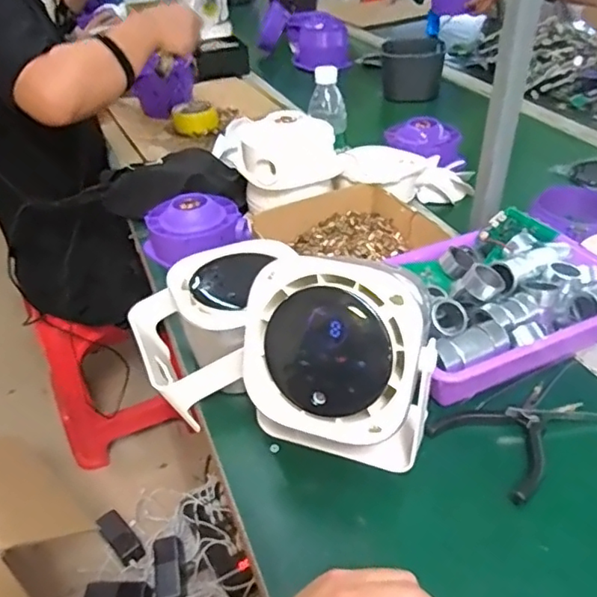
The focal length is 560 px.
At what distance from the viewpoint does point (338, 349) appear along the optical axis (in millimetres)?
434

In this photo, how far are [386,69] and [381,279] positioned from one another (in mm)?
1107

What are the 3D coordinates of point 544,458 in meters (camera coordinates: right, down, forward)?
(0.225, 0.146, 0.499)

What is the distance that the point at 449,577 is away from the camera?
1.407 ft

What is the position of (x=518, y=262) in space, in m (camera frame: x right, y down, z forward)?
(0.240, -0.038, 0.616)

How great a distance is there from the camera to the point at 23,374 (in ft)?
5.80

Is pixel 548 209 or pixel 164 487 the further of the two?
pixel 164 487

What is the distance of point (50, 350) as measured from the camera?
1321 millimetres

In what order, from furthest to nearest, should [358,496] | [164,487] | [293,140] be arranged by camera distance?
[164,487] → [293,140] → [358,496]

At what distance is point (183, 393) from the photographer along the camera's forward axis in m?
0.54

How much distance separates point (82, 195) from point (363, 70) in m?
0.93

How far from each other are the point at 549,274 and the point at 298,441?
320 mm

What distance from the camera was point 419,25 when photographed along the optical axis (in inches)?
75.57

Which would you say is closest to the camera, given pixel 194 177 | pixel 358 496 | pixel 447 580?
pixel 447 580

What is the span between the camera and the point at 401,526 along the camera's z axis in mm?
469

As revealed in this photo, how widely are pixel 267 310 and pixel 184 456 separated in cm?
117.0

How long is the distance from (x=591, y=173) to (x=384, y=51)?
60.4 centimetres

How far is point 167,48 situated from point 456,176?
559 mm

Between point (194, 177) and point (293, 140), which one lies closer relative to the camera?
point (293, 140)

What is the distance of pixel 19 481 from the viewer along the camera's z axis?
111.8 cm

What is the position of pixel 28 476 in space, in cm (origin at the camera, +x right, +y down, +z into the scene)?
(-54.8, 36.4, 112.8)

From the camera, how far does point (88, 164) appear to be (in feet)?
4.07

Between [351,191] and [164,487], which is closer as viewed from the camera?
[351,191]
